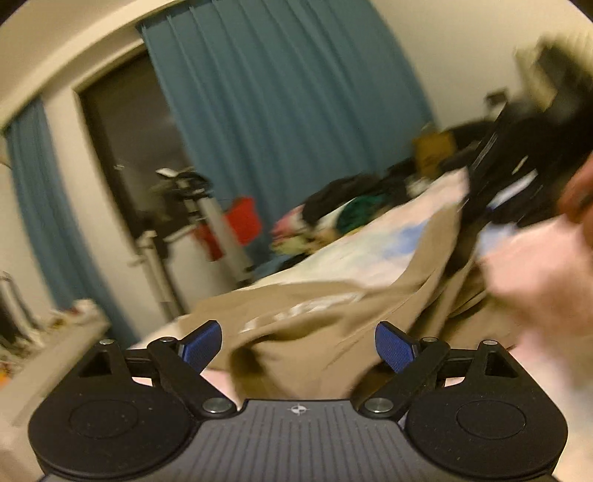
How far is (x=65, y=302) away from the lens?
132.3 centimetres

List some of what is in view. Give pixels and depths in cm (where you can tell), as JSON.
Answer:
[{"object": "pastel bed cover", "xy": [355, 255], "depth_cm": 54.4}, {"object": "tan garment", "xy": [315, 318]}]

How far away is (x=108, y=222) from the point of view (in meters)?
1.485

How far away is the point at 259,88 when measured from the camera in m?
1.488

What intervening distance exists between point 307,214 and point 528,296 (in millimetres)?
1141

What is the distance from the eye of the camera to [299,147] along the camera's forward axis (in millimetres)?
1621

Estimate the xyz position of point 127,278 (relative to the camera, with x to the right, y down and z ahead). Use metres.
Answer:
(-1.130, 0.112, 1.562)

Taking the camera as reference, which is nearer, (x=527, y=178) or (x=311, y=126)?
(x=527, y=178)

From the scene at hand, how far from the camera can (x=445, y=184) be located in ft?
2.270

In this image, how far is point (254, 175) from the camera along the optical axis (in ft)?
5.228

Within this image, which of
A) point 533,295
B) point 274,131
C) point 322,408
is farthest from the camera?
point 274,131

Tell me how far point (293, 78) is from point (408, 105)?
882 mm

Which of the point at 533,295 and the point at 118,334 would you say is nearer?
the point at 533,295

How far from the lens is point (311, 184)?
1.679 metres

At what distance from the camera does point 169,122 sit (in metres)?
1.582

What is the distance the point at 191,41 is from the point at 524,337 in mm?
2120

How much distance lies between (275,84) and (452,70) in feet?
4.019

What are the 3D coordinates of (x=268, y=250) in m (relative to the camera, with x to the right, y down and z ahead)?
(-0.192, -0.065, 1.631)
